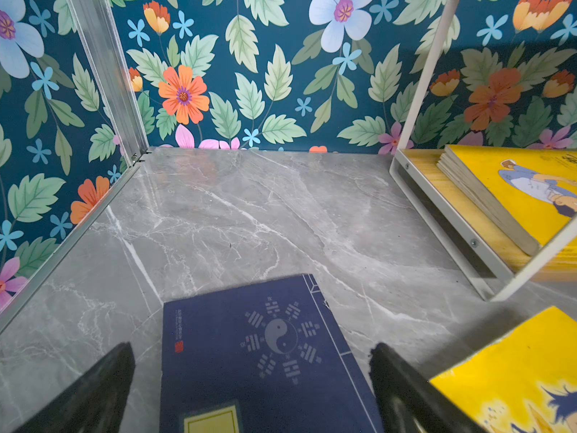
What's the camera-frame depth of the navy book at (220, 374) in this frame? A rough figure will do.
Approx. 152mm
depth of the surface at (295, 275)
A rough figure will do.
Approx. 233mm
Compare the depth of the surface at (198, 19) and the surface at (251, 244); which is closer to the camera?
The surface at (251, 244)
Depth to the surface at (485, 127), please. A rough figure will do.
Approx. 455mm
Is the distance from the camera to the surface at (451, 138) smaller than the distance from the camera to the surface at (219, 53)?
No
